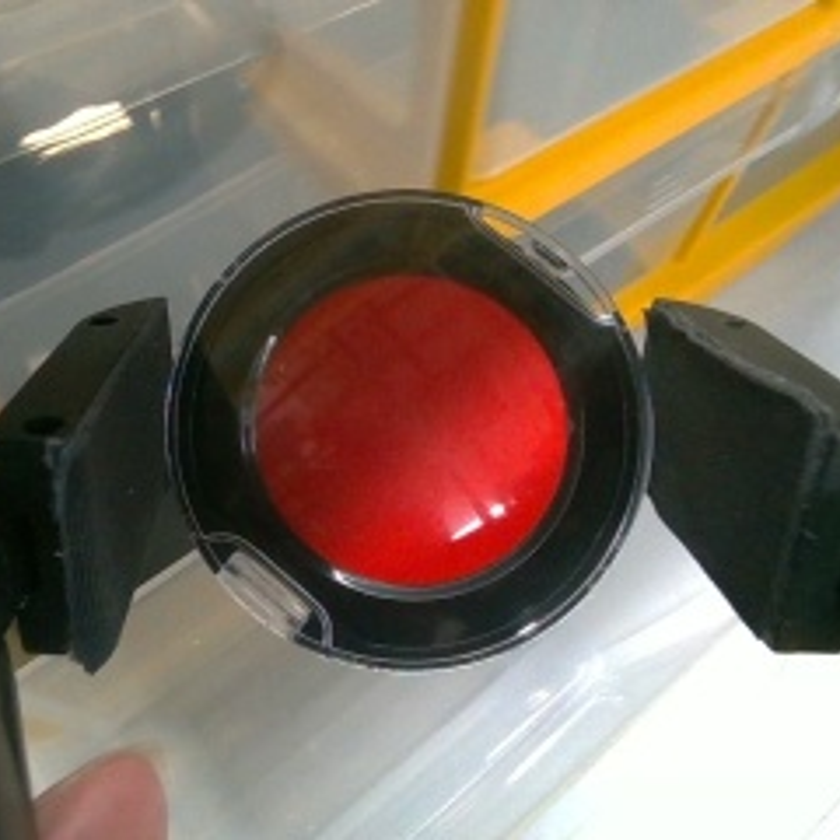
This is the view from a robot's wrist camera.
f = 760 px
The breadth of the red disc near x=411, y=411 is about 4 cm.
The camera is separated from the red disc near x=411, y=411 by 9 cm.
